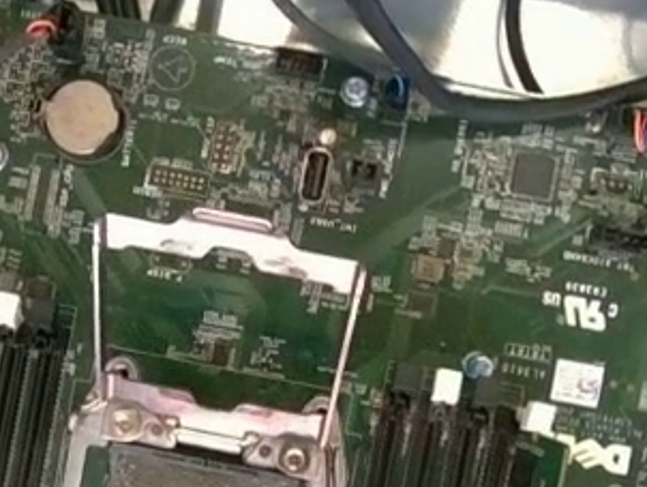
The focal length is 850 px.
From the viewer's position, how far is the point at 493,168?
0.236 meters

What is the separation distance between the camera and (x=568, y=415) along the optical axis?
0.230 m

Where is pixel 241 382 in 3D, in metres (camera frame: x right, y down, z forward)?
(-0.023, 0.038, 0.229)

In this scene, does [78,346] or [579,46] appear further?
[579,46]

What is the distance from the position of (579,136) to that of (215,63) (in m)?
0.101

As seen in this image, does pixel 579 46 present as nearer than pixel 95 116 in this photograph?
No

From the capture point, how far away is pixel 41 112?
0.227 metres

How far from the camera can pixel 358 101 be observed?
23.6cm

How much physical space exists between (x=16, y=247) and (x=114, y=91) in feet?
0.166

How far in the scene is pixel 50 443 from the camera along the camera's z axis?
0.739ft

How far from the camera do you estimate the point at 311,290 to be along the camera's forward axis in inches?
9.13

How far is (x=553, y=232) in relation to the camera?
0.235 metres

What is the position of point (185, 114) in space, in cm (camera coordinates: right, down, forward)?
(-3.8, -3.5, 23.6)

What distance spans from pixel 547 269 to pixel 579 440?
0.047m

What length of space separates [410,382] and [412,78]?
2.95 inches

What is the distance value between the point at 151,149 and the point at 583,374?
0.133 meters

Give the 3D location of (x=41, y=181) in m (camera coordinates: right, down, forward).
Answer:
(-0.078, -0.017, 0.233)

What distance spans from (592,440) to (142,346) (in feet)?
0.410

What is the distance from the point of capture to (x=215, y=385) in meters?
0.229

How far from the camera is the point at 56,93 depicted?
0.230 metres
